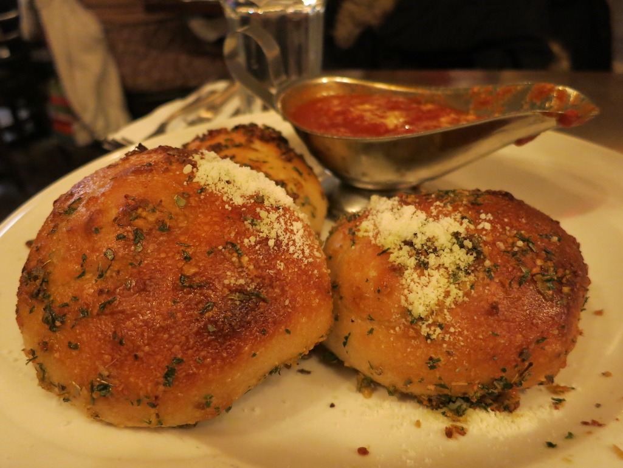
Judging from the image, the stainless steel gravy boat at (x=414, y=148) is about 15.0 cm long.
